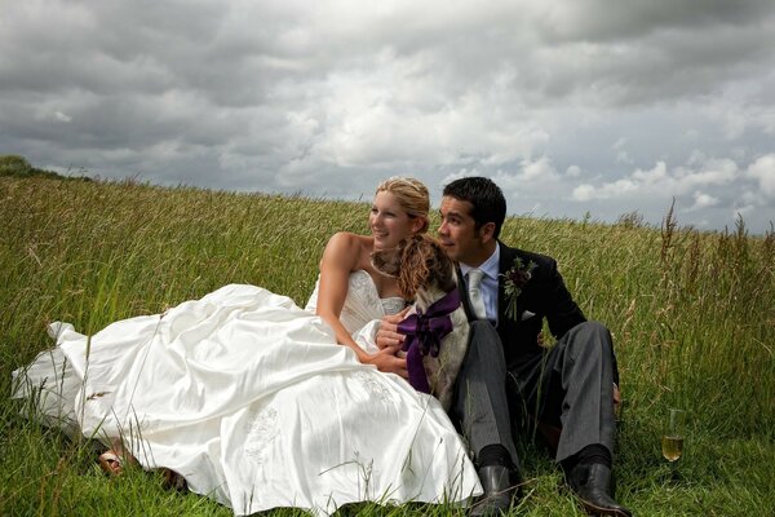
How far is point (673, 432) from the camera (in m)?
3.62
